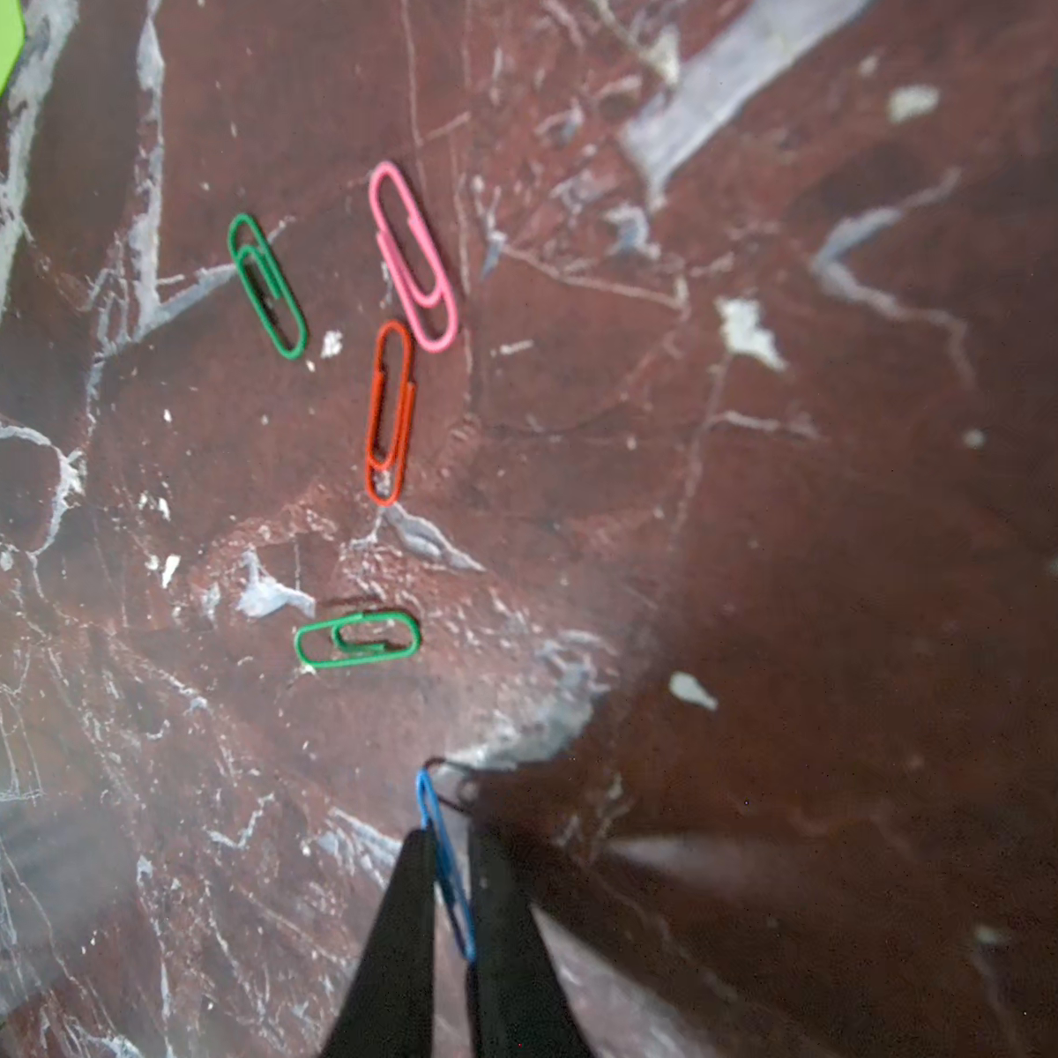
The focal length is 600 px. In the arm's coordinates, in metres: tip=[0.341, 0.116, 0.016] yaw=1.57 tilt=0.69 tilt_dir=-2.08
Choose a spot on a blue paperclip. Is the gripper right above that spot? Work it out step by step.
Blue paperclip: at (453, 890)
Going straight down, the gripper lands at: (454, 857)
Error right in the picture ≈ -0.004 m
Error up in the picture ≈ -0.011 m
Picture right, in the arm's axes = (cos(yaw), sin(yaw)) = (cos(1.57), sin(1.57)) = (0.001, 1.000)
Picture up, in the arm's axes = (-sin(yaw), cos(yaw)) = (-1.000, 0.001)
Move = error right × picture right + error up × picture up = -0.004 × (0.001, 1.000) + (-0.011) × (-1.000, 0.001) = (0.011, -0.004) m
Target = tip + move = (0.341, 0.116) + (0.011, -0.004) = (0.352, 0.112) m
Distance to move = √(0.011² + (-0.004)²) = 0.012 m
Lined up (within 0.02 m)? 0.012 < 0.02, so yes
